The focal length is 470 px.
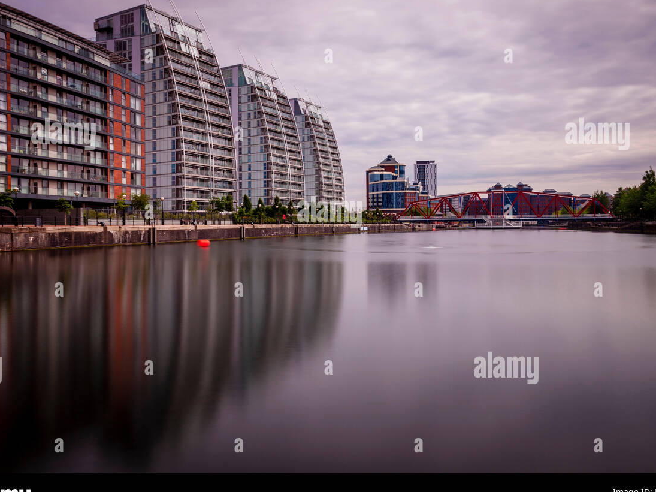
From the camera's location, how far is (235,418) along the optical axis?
7491 mm

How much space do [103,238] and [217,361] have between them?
167ft

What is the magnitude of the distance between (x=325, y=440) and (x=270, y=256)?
127ft

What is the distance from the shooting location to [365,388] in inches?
357

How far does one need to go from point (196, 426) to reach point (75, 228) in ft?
166

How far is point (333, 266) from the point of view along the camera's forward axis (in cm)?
3586

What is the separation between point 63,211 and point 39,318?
58.7 metres

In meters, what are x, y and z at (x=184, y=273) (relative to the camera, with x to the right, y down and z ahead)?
(-8.76, 1.68, 29.08)

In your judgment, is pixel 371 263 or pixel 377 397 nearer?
pixel 377 397

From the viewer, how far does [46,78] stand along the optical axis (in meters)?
73.8

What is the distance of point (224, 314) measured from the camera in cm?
1635

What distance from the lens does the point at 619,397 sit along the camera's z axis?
8.72 meters

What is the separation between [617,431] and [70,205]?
7560 centimetres

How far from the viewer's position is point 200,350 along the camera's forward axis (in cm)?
1150

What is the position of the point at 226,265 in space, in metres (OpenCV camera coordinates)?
(-7.50, 1.45, 34.98)

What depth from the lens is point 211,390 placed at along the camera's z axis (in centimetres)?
875

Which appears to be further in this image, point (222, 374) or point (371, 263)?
point (371, 263)

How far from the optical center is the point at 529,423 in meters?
7.52

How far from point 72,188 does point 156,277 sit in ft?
203

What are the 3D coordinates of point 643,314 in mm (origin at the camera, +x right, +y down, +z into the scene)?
(11274, 2464, 16999)
